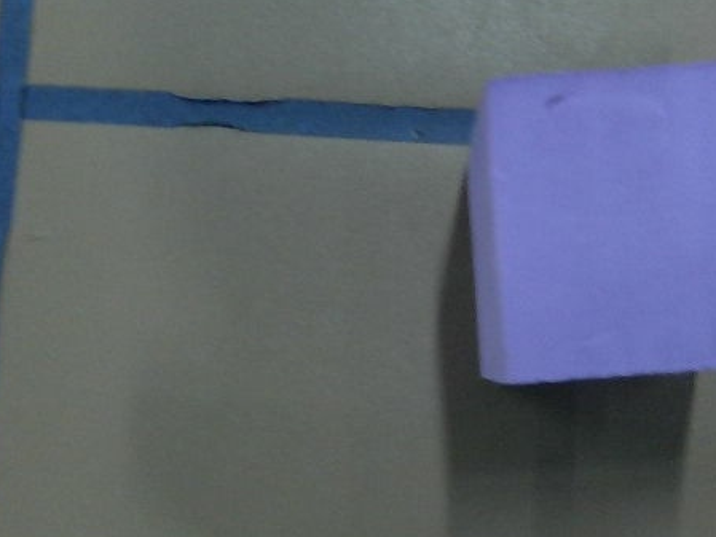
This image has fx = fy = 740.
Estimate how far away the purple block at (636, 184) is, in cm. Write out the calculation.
Real span ≈ 6.0 cm
Opposite edges: (628, 69), (650, 373)
Span in the image = √((650 − 628)² + (373 − 69)²) = 305 px
Depth = focal length × real span / span in the image = 740 × 6.0 / 305 = 14.6 cm
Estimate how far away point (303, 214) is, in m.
0.205
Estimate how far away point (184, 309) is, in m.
0.203
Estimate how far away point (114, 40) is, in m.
0.204
